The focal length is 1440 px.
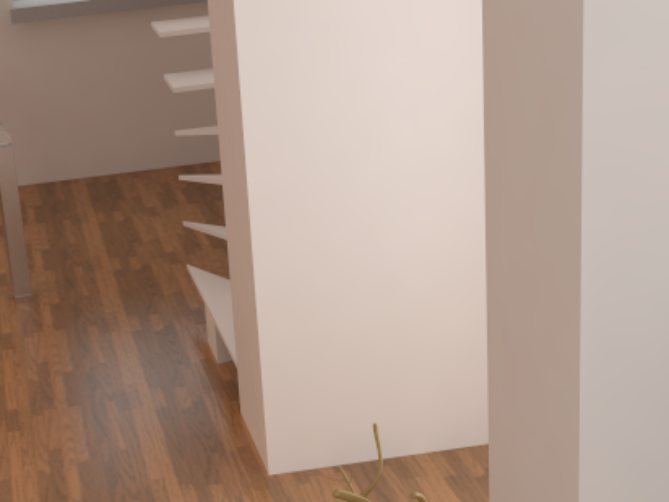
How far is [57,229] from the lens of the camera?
722 cm

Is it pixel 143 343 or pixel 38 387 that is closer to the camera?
pixel 38 387

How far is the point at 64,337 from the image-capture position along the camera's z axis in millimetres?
5792

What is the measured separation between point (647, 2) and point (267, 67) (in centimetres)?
250

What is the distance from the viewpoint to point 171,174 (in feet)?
26.6

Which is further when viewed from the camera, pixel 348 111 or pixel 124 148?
pixel 124 148

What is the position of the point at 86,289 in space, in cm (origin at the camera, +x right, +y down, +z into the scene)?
(-110, 17, 633)

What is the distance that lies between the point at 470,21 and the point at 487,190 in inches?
87.6

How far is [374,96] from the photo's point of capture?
4268 millimetres

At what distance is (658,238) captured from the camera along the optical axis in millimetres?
1832

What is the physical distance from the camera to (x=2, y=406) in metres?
5.15

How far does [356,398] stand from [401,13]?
1196mm

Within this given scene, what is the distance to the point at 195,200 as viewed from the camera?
7569 millimetres

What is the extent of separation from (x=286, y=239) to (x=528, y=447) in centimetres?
231

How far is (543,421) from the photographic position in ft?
6.62

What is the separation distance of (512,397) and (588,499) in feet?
0.81

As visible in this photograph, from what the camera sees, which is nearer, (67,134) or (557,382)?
(557,382)

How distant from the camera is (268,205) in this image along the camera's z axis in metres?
4.29

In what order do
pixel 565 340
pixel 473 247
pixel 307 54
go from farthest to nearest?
pixel 473 247 > pixel 307 54 > pixel 565 340

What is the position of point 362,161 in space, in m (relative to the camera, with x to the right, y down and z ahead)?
(0.08, -0.26, 4.32)

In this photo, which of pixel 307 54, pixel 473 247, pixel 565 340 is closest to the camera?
pixel 565 340

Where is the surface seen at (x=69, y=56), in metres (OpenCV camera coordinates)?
(-1.47, -1.08, 7.93)

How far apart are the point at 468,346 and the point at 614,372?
2717 millimetres
